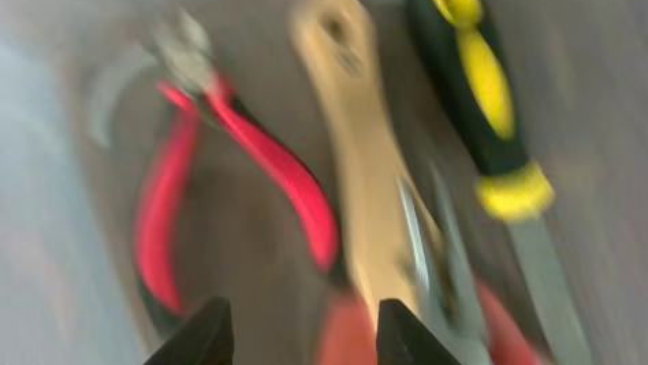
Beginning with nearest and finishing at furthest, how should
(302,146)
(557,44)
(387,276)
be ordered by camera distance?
(387,276), (302,146), (557,44)

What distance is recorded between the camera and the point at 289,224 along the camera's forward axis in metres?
0.169

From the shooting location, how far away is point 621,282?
19.5 centimetres

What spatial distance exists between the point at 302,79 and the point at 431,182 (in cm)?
6.6

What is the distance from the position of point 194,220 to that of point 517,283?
13.1 cm

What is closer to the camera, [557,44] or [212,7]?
[212,7]

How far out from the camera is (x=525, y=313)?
0.186 m

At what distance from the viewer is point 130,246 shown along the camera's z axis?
0.157m

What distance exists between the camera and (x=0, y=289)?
14.8cm

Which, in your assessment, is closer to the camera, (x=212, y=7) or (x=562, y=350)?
(x=212, y=7)

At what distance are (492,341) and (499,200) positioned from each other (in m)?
0.051

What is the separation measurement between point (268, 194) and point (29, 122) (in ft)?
0.294

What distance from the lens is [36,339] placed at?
149mm

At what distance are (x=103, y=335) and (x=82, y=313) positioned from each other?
0.010m

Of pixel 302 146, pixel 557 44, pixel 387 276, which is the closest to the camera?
pixel 387 276

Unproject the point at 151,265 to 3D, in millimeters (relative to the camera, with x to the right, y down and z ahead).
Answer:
(-62, 30, 157)

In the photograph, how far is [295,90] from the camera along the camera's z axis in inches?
6.78

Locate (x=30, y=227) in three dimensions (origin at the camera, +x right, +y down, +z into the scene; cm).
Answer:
(-10.3, 1.6, 15.0)

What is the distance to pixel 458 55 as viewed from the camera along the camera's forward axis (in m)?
0.160

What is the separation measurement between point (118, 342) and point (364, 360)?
0.088m

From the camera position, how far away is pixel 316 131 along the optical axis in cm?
17.3

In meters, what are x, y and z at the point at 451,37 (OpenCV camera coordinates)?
(0.046, -0.053, 0.160)
